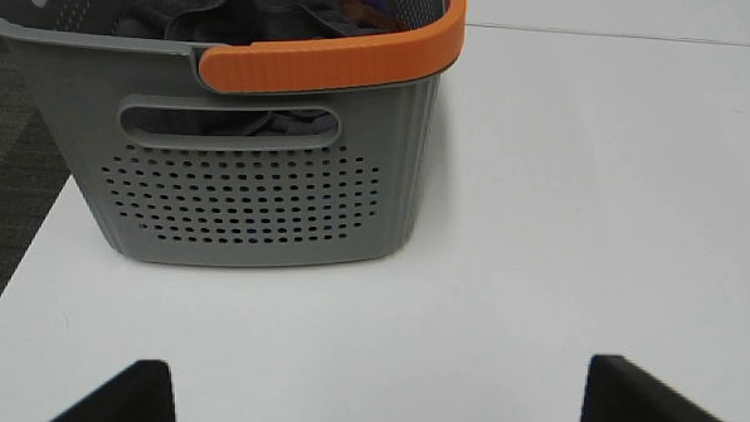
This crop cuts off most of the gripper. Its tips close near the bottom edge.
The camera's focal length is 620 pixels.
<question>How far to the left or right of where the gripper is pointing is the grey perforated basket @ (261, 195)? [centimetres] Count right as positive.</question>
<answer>-6.9</answer>
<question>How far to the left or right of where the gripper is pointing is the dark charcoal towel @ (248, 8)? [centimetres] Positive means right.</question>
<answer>-9.7</answer>
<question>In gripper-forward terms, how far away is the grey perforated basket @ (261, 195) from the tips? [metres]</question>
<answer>0.273</answer>
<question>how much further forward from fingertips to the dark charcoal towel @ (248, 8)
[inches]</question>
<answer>16.9</answer>
